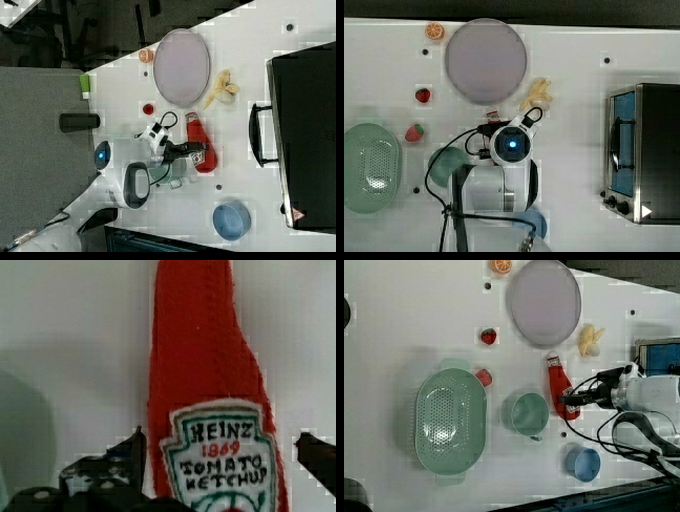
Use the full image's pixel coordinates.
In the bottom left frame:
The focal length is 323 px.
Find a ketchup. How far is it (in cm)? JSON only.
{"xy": [203, 359], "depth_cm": 16.0}
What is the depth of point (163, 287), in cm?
17.1
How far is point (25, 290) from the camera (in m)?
0.200
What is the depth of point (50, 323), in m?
0.201
